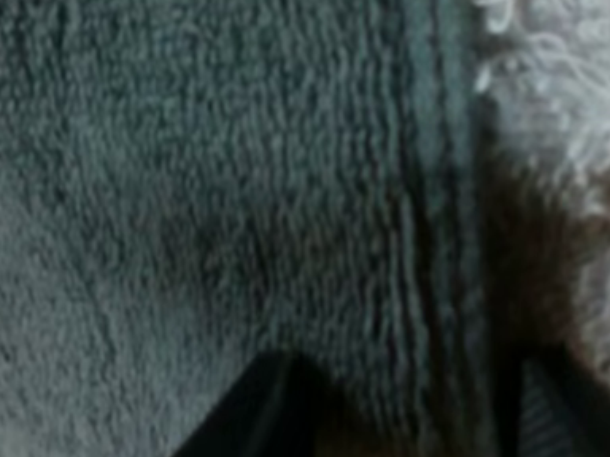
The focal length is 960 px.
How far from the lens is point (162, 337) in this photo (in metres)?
0.145

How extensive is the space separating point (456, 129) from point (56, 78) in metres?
0.054

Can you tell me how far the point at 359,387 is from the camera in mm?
131

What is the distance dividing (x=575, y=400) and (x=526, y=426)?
0.017 m

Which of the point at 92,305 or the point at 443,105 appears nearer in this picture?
the point at 443,105

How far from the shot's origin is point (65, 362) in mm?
158

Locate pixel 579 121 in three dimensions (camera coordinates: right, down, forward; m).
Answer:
(0.028, -0.011, 0.099)

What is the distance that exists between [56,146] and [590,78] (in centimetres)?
7.3

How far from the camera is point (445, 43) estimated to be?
103 millimetres

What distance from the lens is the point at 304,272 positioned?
0.126 m

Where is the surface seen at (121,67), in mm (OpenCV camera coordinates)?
(-23, -20, 123)

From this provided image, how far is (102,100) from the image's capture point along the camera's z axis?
12.7cm

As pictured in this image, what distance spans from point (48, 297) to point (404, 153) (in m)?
0.067

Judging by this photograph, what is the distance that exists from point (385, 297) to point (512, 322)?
0.64 inches

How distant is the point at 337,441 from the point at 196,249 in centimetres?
3.4

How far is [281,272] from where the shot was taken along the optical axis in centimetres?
12.8

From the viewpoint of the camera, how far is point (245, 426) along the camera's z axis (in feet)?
0.322

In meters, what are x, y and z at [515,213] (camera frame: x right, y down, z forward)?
(0.023, -0.002, 0.107)

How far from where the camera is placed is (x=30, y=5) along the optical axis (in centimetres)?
12.4
